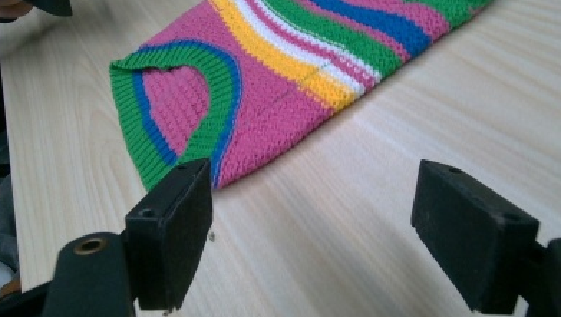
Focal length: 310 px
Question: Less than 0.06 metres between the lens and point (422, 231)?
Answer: Nope

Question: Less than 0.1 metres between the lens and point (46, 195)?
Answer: Nope

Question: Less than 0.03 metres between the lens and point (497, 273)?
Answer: Nope

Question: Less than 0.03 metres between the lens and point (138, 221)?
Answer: Nope

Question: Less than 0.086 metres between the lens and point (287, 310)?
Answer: Nope

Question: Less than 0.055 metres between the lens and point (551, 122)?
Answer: Nope

